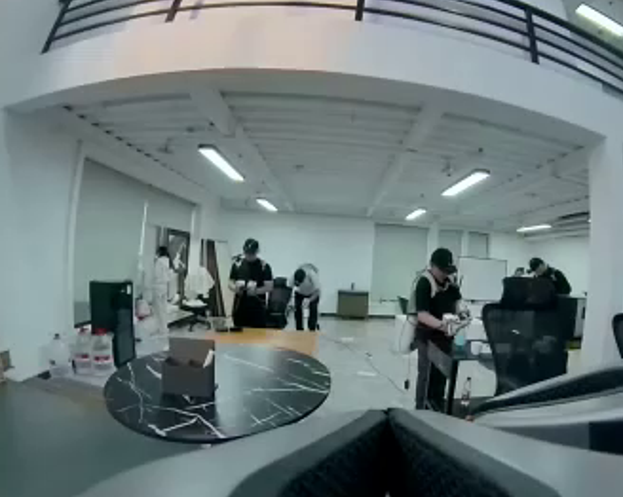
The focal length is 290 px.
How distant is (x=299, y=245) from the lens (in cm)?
665.6

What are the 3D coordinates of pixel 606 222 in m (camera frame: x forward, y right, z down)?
(1.665, 2.514, -0.294)

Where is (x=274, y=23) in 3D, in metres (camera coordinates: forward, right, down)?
(1.881, -0.346, -1.634)

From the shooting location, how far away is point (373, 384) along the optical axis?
336.5 cm

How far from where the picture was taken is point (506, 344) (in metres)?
1.26

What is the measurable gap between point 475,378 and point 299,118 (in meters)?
3.17

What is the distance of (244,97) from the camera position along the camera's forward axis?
2.76 meters

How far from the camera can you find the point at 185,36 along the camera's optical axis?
194.4 cm

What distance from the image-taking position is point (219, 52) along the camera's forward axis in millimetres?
1911

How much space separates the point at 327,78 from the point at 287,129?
1587mm

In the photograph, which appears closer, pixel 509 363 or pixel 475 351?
pixel 509 363

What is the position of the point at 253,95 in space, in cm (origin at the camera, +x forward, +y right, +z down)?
(272.6, -60.8, -148.2)

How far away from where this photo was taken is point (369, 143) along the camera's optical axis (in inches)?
137.99

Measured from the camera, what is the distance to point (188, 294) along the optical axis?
248.81 inches

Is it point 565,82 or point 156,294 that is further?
point 156,294

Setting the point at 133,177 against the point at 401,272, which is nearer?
the point at 133,177

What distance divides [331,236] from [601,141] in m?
5.36

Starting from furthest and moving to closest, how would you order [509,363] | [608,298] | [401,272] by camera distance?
[401,272] > [608,298] > [509,363]

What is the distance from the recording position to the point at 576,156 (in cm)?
242.7

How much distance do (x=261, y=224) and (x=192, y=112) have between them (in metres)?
3.76

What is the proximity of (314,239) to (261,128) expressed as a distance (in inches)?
137.79

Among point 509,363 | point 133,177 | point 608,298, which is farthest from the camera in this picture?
point 133,177

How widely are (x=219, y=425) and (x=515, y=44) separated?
3.35 m
